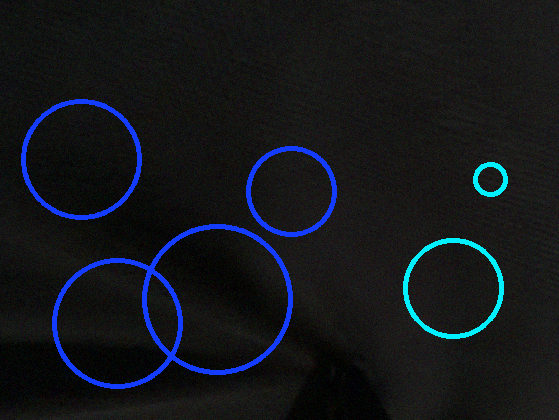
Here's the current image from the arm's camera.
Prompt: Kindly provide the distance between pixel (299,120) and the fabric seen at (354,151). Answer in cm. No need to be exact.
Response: around 1 cm

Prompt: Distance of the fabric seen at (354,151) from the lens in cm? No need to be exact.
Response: around 7 cm

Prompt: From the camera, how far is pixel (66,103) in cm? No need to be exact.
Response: around 7 cm

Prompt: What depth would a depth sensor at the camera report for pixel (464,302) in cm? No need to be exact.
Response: around 8 cm

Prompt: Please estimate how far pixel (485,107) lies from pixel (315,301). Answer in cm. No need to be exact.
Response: around 4 cm

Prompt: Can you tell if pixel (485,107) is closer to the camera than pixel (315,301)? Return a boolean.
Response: true

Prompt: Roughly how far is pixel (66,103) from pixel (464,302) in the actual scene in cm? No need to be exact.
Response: around 7 cm

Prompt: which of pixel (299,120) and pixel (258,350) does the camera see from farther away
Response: pixel (258,350)

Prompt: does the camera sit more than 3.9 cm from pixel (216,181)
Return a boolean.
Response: true

